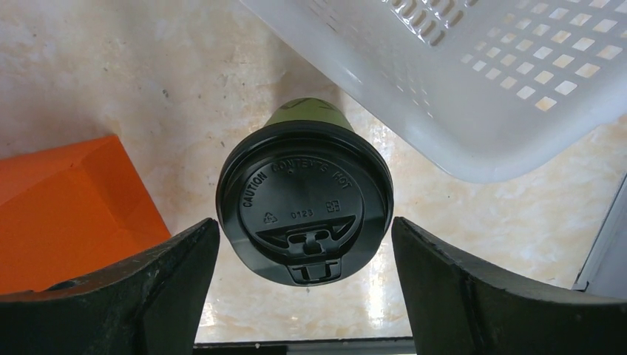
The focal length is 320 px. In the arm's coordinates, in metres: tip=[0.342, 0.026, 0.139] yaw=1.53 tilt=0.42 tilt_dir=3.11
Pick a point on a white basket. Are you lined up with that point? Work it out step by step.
White basket: pixel (489, 77)
Spot straight below the gripper: (305, 217)
Gap right in the image ~ 0.106 m
Gap up in the image ~ 0.057 m
Image right, in the arm's axes = (cos(yaw), sin(yaw)) = (cos(1.53), sin(1.53)) = (0.041, 0.999)
Image up, in the arm's axes = (-sin(yaw), cos(yaw)) = (-0.999, 0.041)
Move = gap right * image right + gap up * image up = 0.106 * (0.041, 0.999) + 0.057 * (-0.999, 0.041) = (-0.053, 0.108) m
Goal = tip + move = (0.342, 0.026) + (-0.053, 0.108) = (0.289, 0.134) m
Length of the move = sqrt((-0.053)**2 + 0.108**2) = 0.120 m
Lined up (within 0.02 m)? 0.120 >= 0.02, so no
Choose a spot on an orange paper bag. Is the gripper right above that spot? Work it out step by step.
Orange paper bag: pixel (81, 220)
Spot straight below the gripper: (305, 217)
Gap right in the image ~ -0.150 m
Gap up in the image ~ -0.032 m
Image right, in the arm's axes = (cos(yaw), sin(yaw)) = (cos(1.53), sin(1.53)) = (0.041, 0.999)
Image up, in the arm's axes = (-sin(yaw), cos(yaw)) = (-0.999, 0.041)
Move = gap right * image right + gap up * image up = -0.150 * (0.041, 0.999) + (-0.032) * (-0.999, 0.041) = (0.026, -0.151) m
Goal = tip + move = (0.342, 0.026) + (0.026, -0.151) = (0.368, -0.125) m
Length of the move = sqrt(0.026**2 + (-0.151)**2) = 0.153 m
Lined up (within 0.02 m)? 0.153 >= 0.02, so no
